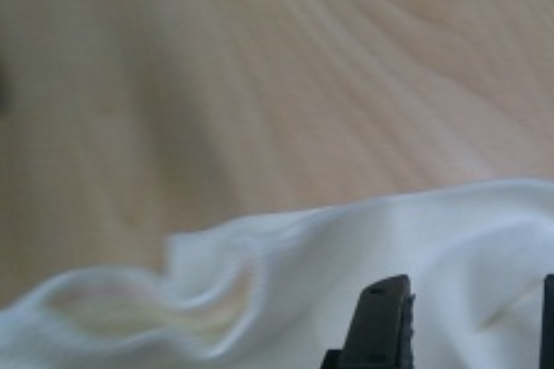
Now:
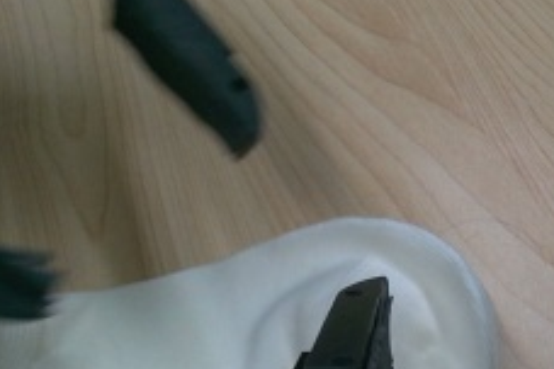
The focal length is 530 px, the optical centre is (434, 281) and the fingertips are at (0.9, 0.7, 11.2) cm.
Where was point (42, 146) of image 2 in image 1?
[72, 122]
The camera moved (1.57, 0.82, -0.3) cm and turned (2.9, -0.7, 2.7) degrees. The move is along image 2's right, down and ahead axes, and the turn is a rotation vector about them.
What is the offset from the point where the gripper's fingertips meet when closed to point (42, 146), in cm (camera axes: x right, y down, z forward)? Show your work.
Match in image 1: (72, 122)
Lens distortion: small
Corrected for the turn = (72, 122) rotated by (-2.9, 0.7, -2.7) degrees = (80, 169)
Disparity in x = 80 - 42 = 38 px
Pixels from centre = 80 - 434 = -354 px
Depth = (focal length × move right - pixels from centre × move ahead) / disparity = (530 × 1.57 - (-354) × (-0.3)) / 38 = (832.1 - 106.2) / 38 = 725.9 / 38 = 19.1 cm
Right of the camera ≈ -14.3 cm
Down from the camera ≈ -4.9 cm
From the fingertips = (right, down, depth) - fingertips = (-14.3, -4.9, 19.1) - (0.9, 0.7, 11.2) = (-15.2, -5.6, 7.9) cm
If I closed now, would that point be between the fingertips? no
